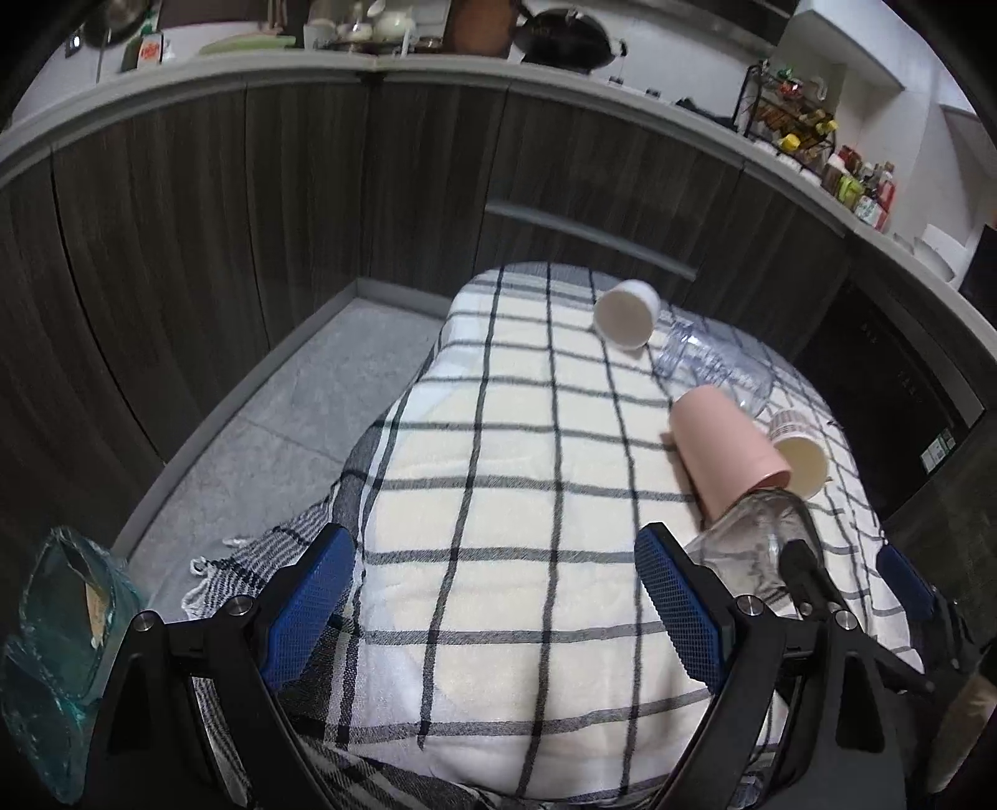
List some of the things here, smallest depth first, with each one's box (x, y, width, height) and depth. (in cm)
- clear glass cup: [685, 489, 139, 123]; 16.6 cm
- pink cup: [670, 385, 121, 135]; 24.0 cm
- paper cup: [768, 409, 60, 91]; 27.9 cm
- paper cup: [593, 280, 68, 70]; 37.9 cm
- clear glass cup: [654, 322, 119, 96]; 38.4 cm

